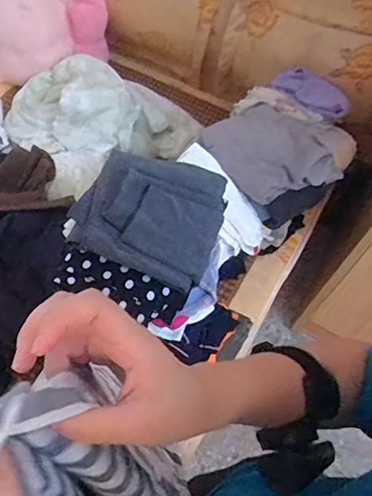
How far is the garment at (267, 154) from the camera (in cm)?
111.5
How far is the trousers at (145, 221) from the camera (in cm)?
84.4
